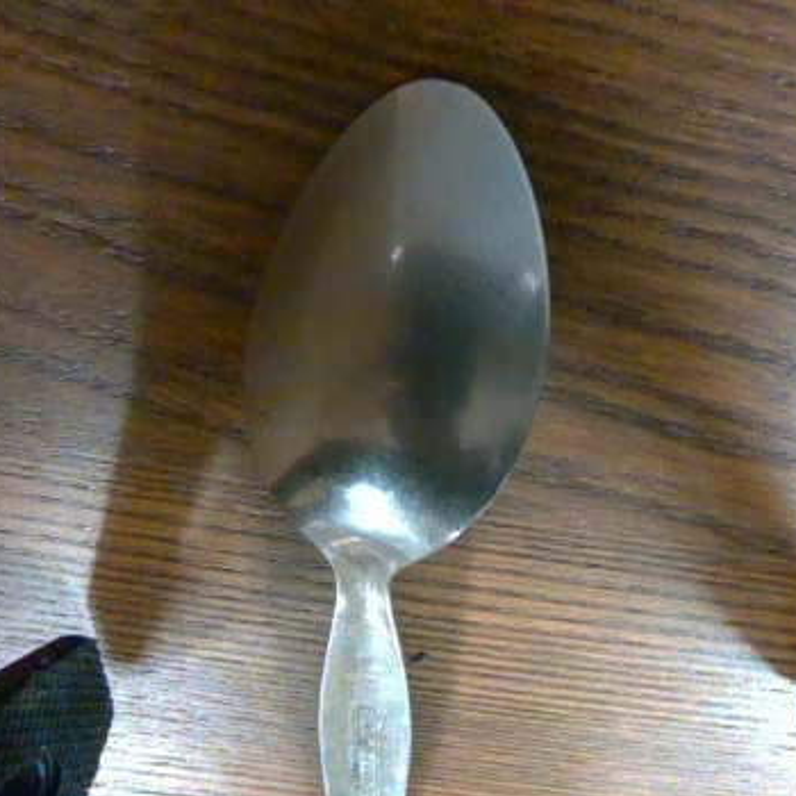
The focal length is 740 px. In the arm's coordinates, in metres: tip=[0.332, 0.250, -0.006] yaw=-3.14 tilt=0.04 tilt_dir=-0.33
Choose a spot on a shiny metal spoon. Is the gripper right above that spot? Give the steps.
Shiny metal spoon: pixel (401, 319)
Where the gripper would land: (456, 652)
Gap right in the picture ≈ -0.005 m
Gap up in the picture ≈ 0.050 m
Picture right, in the arm's axes = (cos(yaw), sin(yaw)) = (cos(-3.14), sin(-3.14)) = (-1.000, -0.002)
Picture up, in the arm's axes = (-sin(yaw), cos(yaw)) = (0.002, -1.000)
Move = gap right × picture right + gap up × picture up = -0.005 × (-1.000, -0.002) + 0.050 × (0.002, -1.000) = (0.005, -0.050) m
Goal = tip + move = (0.332, 0.250) + (0.005, -0.050) = (0.337, 0.200) m
Length of the move = √(0.005² + (-0.050)²) = 0.050 m
Lined up (within 0.02 m)? 0.050 ≥ 0.02, so no
